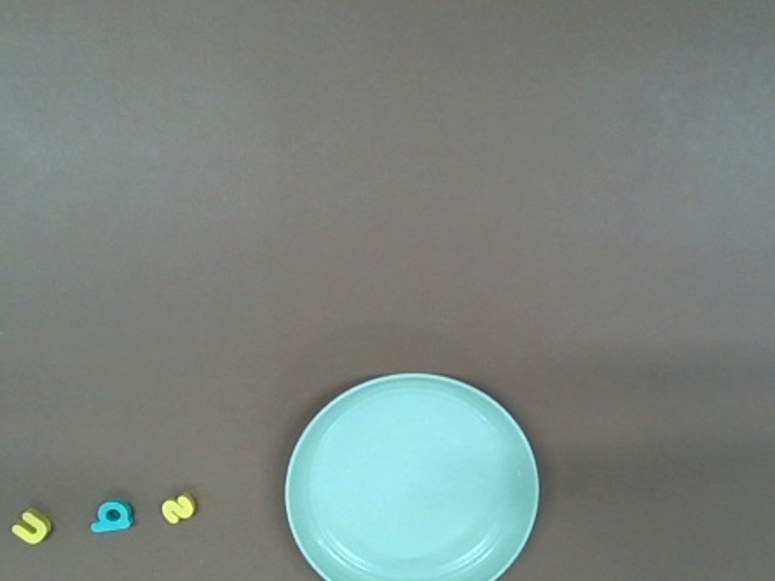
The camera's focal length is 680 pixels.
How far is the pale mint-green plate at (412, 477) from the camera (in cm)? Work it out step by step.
Real size ~ 19.8 cm
Opposite edges: (325, 578), (498, 405)
Size in the image = sqrt((498 - 325)**2 + (578 - 405)**2) = 245 px
Depth = focal length * real size / size in the image = 680 * 19.8 / 245 = 55.0 cm
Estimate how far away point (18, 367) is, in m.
0.522
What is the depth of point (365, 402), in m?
0.531
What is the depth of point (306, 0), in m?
0.470
